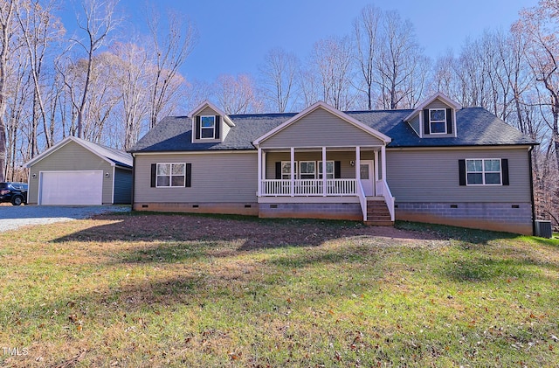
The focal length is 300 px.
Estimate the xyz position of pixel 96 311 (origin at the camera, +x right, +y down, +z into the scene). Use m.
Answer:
(-2.37, 1.65, 3.92)

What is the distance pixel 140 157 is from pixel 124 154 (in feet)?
26.3

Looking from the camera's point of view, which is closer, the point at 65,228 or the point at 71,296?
the point at 71,296

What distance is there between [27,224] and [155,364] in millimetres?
10402

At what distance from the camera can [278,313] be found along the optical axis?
407 centimetres

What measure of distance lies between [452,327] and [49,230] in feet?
34.8

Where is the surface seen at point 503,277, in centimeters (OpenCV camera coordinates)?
(454, 189, 614)

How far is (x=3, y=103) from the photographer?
2080 centimetres

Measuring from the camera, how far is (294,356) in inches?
121

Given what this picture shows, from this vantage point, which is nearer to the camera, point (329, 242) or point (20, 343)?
point (20, 343)

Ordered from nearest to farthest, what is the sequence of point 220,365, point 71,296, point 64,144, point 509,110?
point 220,365
point 71,296
point 64,144
point 509,110

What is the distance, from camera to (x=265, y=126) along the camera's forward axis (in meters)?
16.9

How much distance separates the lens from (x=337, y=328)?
370cm

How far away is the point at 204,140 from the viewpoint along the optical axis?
15398 mm

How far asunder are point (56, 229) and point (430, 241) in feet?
37.8

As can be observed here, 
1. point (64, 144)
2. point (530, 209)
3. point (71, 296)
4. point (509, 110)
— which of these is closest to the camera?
point (71, 296)

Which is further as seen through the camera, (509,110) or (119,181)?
(509,110)

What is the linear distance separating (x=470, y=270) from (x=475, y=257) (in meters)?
1.55

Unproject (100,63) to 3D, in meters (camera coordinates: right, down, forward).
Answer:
(-16.22, -10.89, 27.36)

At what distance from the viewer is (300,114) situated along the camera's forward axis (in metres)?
13.5

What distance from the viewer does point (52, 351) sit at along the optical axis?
118 inches

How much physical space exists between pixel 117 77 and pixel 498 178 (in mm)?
31208

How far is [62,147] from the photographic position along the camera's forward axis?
696 inches
